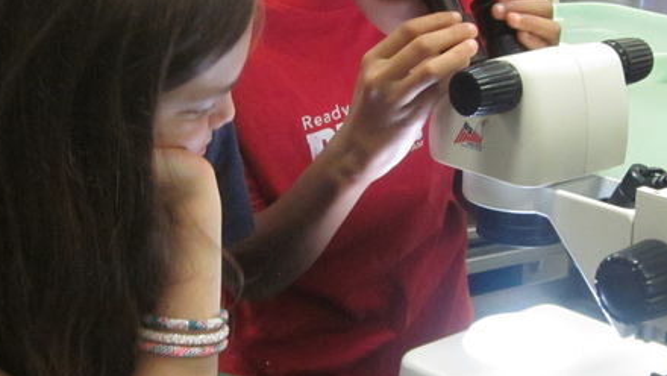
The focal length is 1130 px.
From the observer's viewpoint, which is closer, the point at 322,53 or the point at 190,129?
the point at 190,129

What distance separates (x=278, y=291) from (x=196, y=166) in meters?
0.34

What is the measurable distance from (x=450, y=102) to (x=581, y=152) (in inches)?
4.1

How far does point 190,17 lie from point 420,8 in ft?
1.03

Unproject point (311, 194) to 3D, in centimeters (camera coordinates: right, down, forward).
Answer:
(-2, 1, 108)

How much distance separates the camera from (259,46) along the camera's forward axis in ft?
3.85

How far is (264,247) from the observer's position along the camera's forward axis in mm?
1138

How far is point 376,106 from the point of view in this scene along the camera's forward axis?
3.10 ft

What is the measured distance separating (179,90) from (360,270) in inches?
18.0

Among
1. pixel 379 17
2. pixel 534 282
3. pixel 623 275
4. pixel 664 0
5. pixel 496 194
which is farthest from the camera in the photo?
pixel 664 0

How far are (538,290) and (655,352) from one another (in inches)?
33.2

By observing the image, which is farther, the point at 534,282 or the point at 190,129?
the point at 534,282

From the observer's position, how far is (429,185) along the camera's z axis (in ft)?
3.95

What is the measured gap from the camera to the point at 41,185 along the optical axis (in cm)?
77

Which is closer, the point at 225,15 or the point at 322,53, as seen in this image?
the point at 225,15

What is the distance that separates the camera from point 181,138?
83cm

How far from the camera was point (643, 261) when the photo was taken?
73 centimetres

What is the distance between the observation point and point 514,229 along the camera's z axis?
3.36 feet

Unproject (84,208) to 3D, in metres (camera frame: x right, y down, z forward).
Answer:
(-0.17, 0.01, 0.78)

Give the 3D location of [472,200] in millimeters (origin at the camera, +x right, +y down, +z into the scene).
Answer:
(118, 11, 953)

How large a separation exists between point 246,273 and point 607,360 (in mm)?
410

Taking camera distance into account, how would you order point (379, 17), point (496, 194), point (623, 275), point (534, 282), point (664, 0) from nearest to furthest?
point (623, 275), point (496, 194), point (379, 17), point (534, 282), point (664, 0)

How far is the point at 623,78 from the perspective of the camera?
0.83 metres
